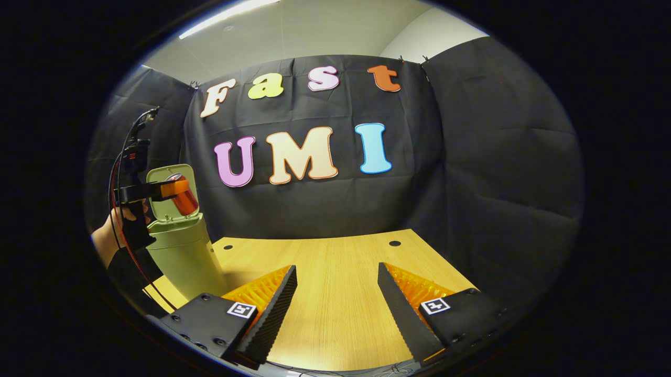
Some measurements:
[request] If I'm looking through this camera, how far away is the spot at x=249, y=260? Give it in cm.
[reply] 61.1 centimetres
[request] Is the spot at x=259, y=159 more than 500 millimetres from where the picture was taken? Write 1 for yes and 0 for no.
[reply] 1
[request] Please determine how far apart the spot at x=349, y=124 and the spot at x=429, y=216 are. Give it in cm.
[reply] 68.3 centimetres
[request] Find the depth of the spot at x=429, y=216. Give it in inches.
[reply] 32.4 inches
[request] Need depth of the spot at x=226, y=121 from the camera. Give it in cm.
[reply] 82.0 centimetres
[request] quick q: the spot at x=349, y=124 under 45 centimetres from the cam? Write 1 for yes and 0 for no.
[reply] 0
